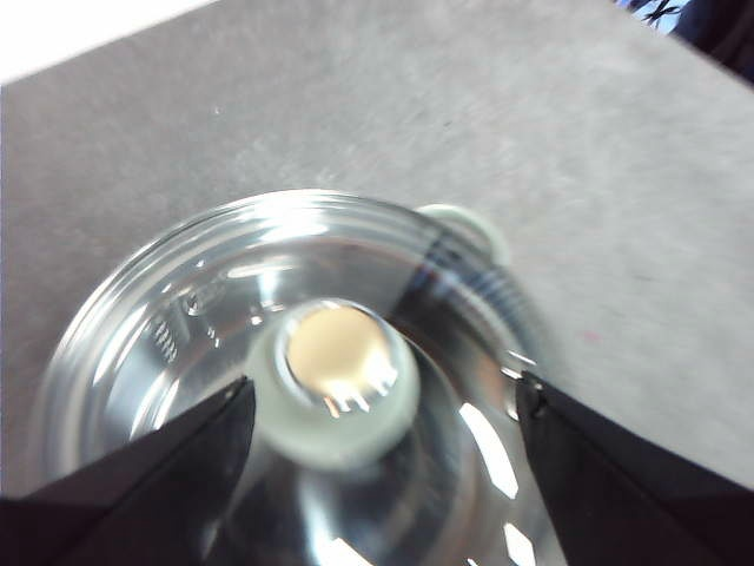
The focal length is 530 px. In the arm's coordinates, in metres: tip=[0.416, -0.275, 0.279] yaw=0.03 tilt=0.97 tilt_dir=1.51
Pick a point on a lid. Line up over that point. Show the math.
Lid: pixel (378, 333)
Spot straight below the gripper: (334, 553)
Offset right in the picture: about 0.004 m
Offset up in the picture: about 0.050 m
Picture right, in the arm's axes = (cos(yaw), sin(yaw)) = (cos(0.03), sin(0.03)) = (1.000, 0.030)
Picture up, in the arm's axes = (-sin(yaw), cos(yaw)) = (-0.030, 1.000)
Move = offset right * picture right + offset up * picture up = 0.004 * (1.000, 0.030) + 0.050 * (-0.030, 1.000) = (0.003, 0.050) m
New position = tip + move = (0.416, -0.275) + (0.003, 0.050) = (0.419, -0.225) m
Length of the move = sqrt(0.003^2 + 0.050^2) = 0.050 m
Lined up already (within 0.02 m)? 0.050 >= 0.02, so no
